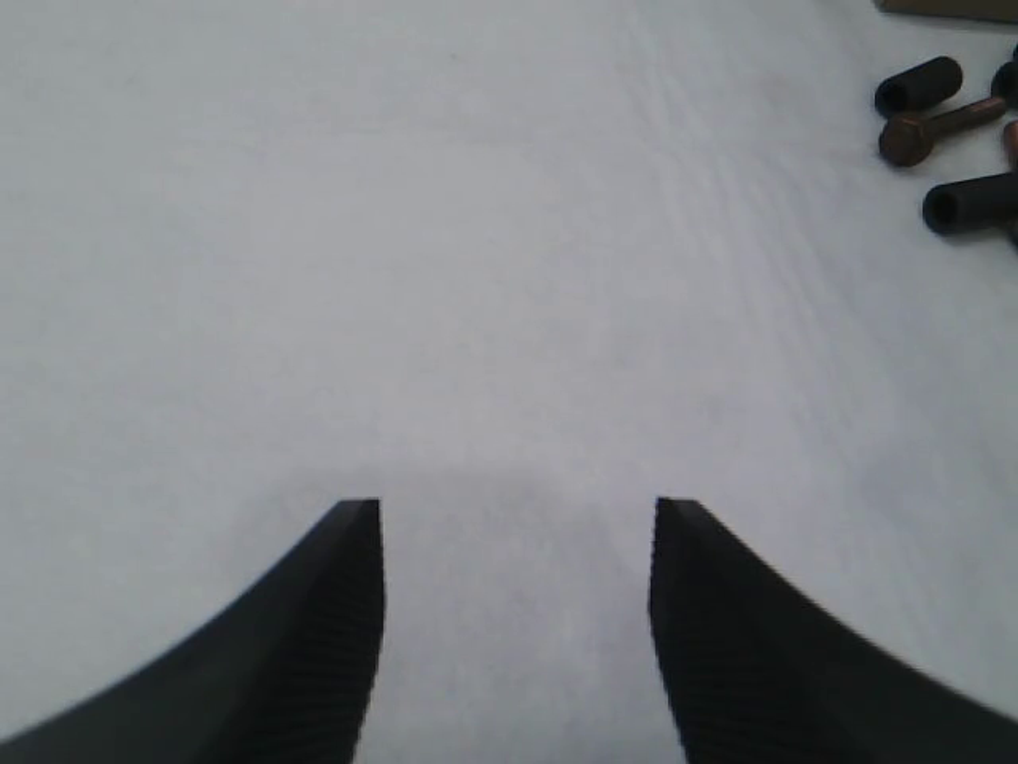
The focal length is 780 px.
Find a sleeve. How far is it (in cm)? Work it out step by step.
Location: (918, 83)
Edge pixels: (875, 107), (961, 71)
Apparent span = √((961 − 875)² + (107 − 71)²) = 93 px
Real span ≈ 3.8 cm
Distance = focal length × real span ÷ apparent span = 780 × 3.8 ÷ 93 = 31.9 cm
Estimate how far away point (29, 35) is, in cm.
28.2
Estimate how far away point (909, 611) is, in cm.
20.1
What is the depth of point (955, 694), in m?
0.070
